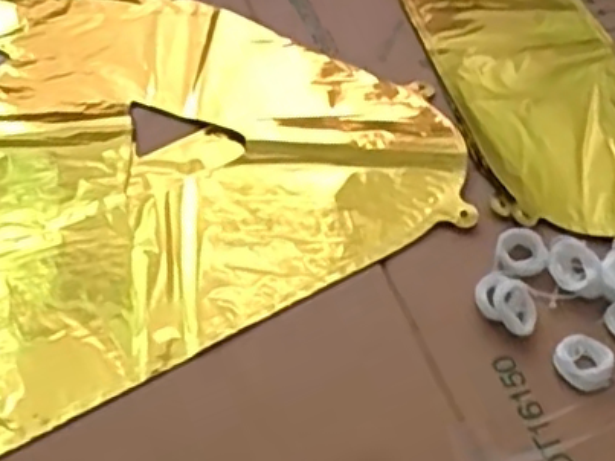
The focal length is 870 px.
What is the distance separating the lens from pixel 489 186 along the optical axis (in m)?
0.510

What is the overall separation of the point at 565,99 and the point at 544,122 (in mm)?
30

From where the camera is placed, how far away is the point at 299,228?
47.6cm

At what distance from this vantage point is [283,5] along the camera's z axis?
748 millimetres

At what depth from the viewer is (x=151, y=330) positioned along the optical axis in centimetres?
43.7

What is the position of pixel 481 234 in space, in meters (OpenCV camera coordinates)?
(0.097, 0.002, 0.489)

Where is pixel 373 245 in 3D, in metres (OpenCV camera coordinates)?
(0.036, 0.007, 0.474)

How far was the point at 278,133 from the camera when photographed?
521 mm

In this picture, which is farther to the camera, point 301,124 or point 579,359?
point 301,124

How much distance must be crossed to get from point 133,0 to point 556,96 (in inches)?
11.75

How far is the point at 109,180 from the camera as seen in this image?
1.603ft

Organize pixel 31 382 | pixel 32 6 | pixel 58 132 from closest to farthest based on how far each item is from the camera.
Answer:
1. pixel 31 382
2. pixel 58 132
3. pixel 32 6

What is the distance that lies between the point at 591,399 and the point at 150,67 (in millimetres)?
327

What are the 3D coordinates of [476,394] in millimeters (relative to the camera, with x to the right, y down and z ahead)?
(81, 78, 425)

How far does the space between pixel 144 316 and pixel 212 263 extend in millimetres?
47

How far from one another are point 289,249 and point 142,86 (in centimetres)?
15.3

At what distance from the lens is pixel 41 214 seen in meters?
0.473

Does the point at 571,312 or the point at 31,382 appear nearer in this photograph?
the point at 31,382

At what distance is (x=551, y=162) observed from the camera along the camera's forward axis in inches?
20.85

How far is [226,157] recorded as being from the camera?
0.512m

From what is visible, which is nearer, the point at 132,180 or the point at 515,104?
the point at 132,180

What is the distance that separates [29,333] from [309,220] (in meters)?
0.156

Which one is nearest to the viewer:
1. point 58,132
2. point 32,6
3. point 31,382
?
point 31,382
